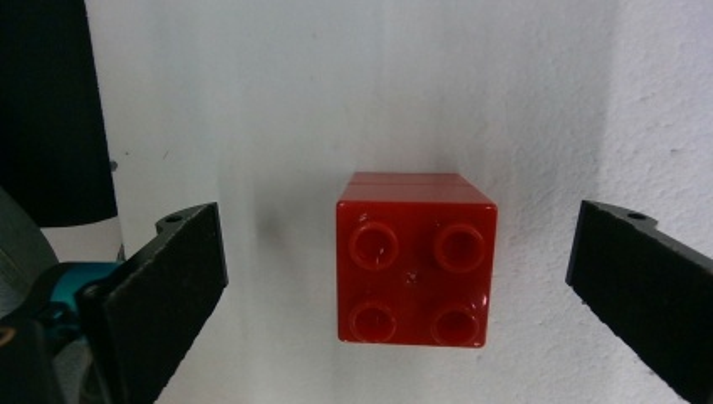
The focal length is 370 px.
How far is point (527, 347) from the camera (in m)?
0.124
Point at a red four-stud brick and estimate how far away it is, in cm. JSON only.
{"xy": [414, 258], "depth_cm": 7.0}
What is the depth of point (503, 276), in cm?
11.8
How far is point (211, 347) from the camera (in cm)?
13.2
